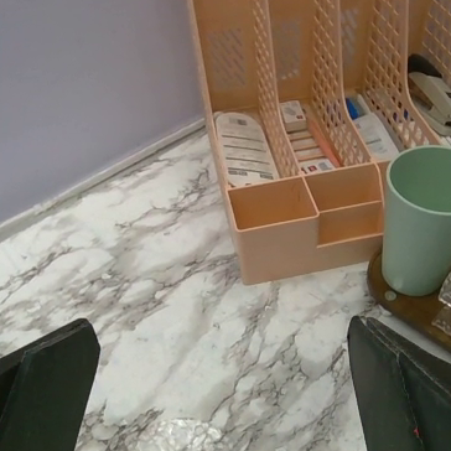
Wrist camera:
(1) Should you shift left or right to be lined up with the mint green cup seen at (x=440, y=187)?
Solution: Right
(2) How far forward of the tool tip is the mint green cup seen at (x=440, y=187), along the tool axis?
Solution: ~26.0 cm
